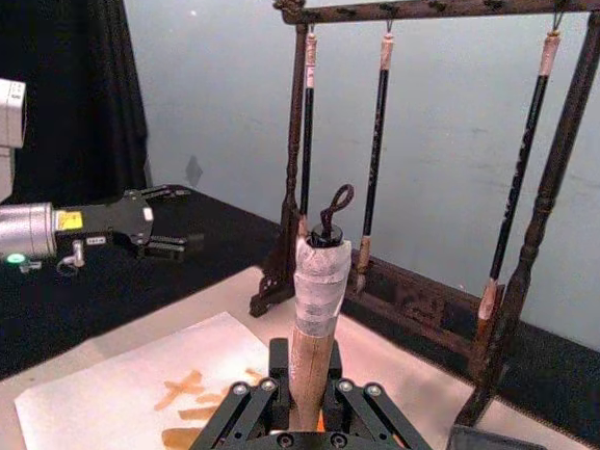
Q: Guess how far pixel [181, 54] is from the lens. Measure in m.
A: 0.837
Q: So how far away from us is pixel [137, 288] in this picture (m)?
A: 0.555
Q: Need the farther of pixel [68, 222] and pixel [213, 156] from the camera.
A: pixel [213, 156]
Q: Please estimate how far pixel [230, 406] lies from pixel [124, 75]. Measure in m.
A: 1.011
